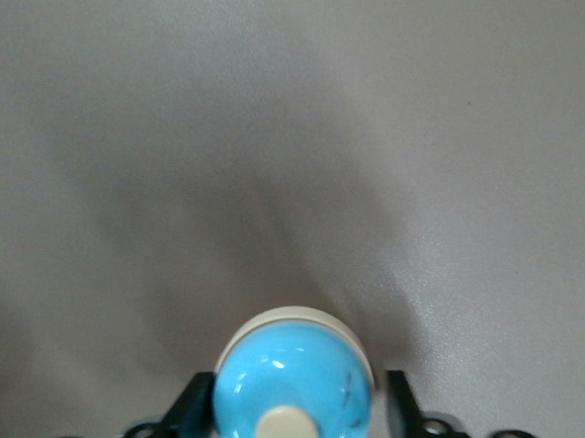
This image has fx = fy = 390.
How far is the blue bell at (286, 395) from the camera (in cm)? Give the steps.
True span ≈ 5.6 cm
Opposite edges: (213, 395), (371, 395)
Apparent span = 371 − 213 = 158 px
Depth = focal length × true span / apparent span = 390 × 5.6 / 158 = 13.8 cm
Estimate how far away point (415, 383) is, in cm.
16.4
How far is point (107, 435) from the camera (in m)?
0.165
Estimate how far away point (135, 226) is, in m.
0.161
